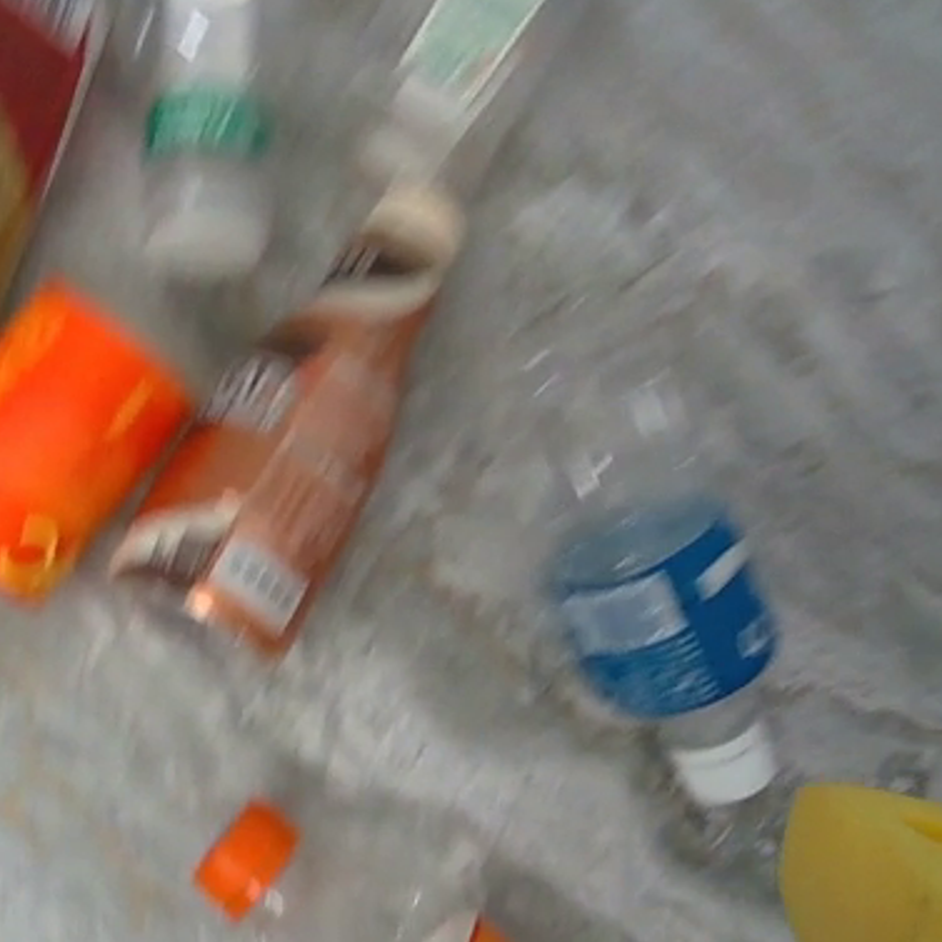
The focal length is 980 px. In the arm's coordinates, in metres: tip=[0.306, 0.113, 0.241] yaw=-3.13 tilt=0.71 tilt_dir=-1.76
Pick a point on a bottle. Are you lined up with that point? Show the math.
Bottle: at (653, 590)
Where the gripper would land if lowered vertically: (237, 755)
Offset right in the picture ≈ 0.113 m
Offset up in the picture ≈ 0.044 m
Picture right, in the arm's axes = (cos(yaw), sin(yaw)) = (cos(-3.13), sin(-3.13)) = (-1.000, -0.012)
Picture up, in the arm's axes = (-sin(yaw), cos(yaw)) = (0.012, -1.000)
Move = offset right × picture right + offset up × picture up = 0.113 × (-1.000, -0.012) + 0.044 × (0.012, -1.000) = (-0.112, -0.045) m
Target = tip + move = (0.306, 0.113) + (-0.112, -0.045) = (0.194, 0.068) m
Distance to move = √((-0.112)² + (-0.045)²) = 0.121 m
Lined up (within 0.02 m)? 0.121 ≥ 0.02, so no
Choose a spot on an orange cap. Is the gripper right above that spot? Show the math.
Orange cap: at (253, 853)
Where the gripper would land if lowered vertically: (237, 755)
Offset right in the picture ≈ 0.003 m
Offset up in the picture ≈ -0.026 m
Picture right, in the arm's axes = (cos(yaw), sin(yaw)) = (cos(-3.13), sin(-3.13)) = (-1.000, -0.012)
Picture up, in the arm's axes = (-sin(yaw), cos(yaw)) = (0.012, -1.000)
Move = offset right × picture right + offset up × picture up = 0.003 × (-1.000, -0.012) + (-0.026) × (0.012, -1.000) = (-0.003, 0.026) m
Target = tip + move = (0.306, 0.113) + (-0.003, 0.026) = (0.303, 0.139) m
Distance to move = √((-0.003)² + 0.026²) = 0.026 m
Lined up (within 0.02 m)? 0.026 ≥ 0.02, so no
